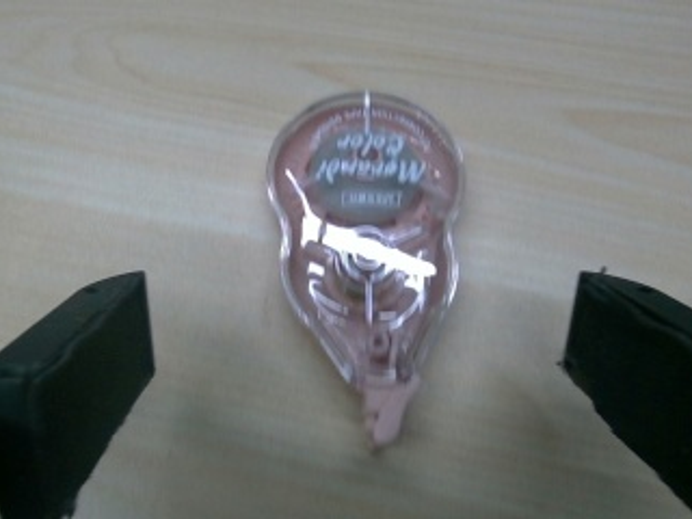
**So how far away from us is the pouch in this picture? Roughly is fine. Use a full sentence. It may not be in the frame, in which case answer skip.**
skip

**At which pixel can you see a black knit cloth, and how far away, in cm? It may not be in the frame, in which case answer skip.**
skip

**Could you tell me how far apart point column 277, row 94 and the pink correction tape dispenser located at column 366, row 273 really are? Roughly is fine. Use a full sentence. It may not be in the frame, in which case answer skip.**
Point column 277, row 94 and the pink correction tape dispenser located at column 366, row 273 are 8 cm apart.

**how far is point column 260, row 431 from point column 539, row 109 in real life
Roughly is fine. Use a full sentence.**
Between point column 539, row 109 and point column 260, row 431, the distance is 13 cm.

